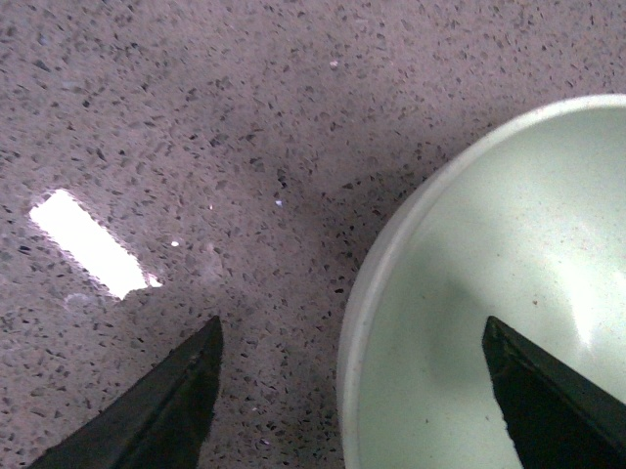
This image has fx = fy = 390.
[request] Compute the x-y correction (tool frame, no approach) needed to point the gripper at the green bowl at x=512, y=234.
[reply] Slide 60 mm to the right and 5 mm up.
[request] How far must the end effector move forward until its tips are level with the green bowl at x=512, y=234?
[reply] Something like 40 mm.
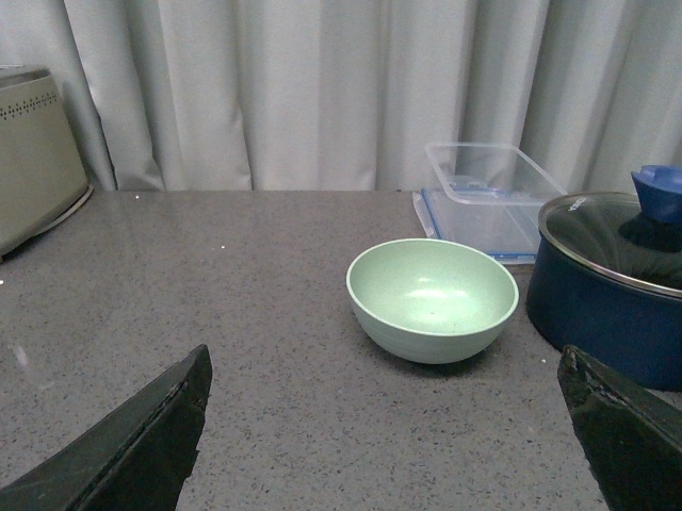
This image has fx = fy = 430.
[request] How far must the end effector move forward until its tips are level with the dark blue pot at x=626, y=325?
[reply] Something like 166 mm.
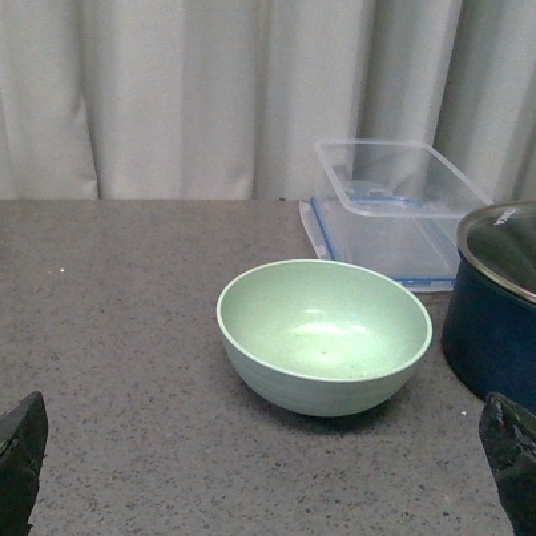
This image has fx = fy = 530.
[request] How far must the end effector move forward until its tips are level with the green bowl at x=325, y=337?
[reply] Something like 252 mm.
